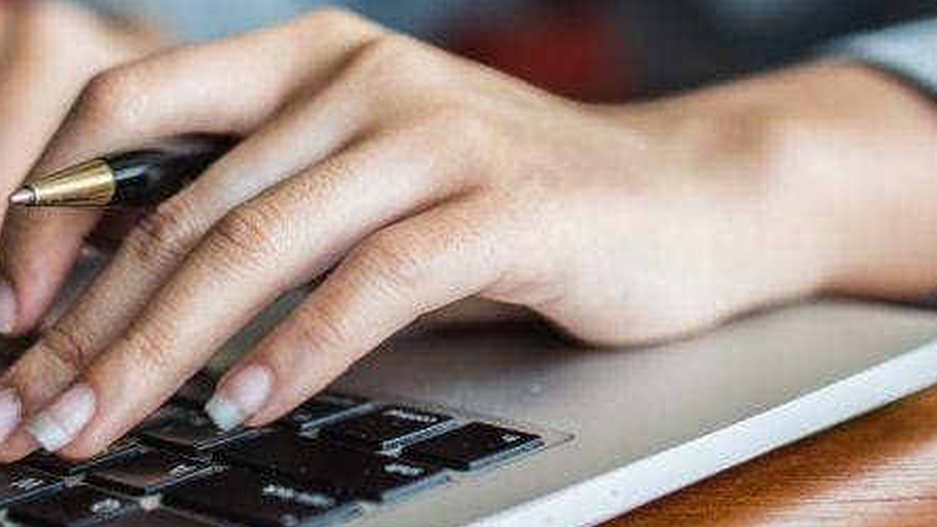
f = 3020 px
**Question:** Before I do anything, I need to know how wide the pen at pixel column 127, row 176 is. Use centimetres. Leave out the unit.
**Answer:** 1.0

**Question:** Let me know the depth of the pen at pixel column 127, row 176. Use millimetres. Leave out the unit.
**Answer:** 573

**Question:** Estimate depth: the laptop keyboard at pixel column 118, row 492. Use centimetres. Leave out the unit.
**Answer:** 51.5

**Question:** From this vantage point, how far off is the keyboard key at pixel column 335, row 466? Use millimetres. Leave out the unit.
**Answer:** 522

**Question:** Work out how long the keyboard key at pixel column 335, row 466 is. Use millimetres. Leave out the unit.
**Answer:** 39

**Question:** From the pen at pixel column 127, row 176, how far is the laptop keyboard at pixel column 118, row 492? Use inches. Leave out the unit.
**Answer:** 3.1

